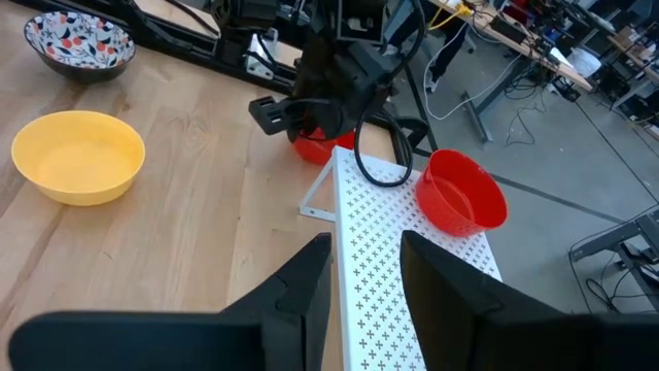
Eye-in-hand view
Robot, how far forward along the gripper's axis is the yellow bowl at 78,150 from your fingertips? No need to be exact. Don't use digits.
=> two hundred ninety-seven millimetres
How far must you still advance to be level with the glossy red mini bowl at 460,199? No need to be exact. Don't use digits.
=> three hundred twenty-nine millimetres
Where is the yellow bowl at 78,150 left-right relative to the gripper fingers, and how far? No need to be exact. Don't use digits.
=> left by three hundred nineteen millimetres
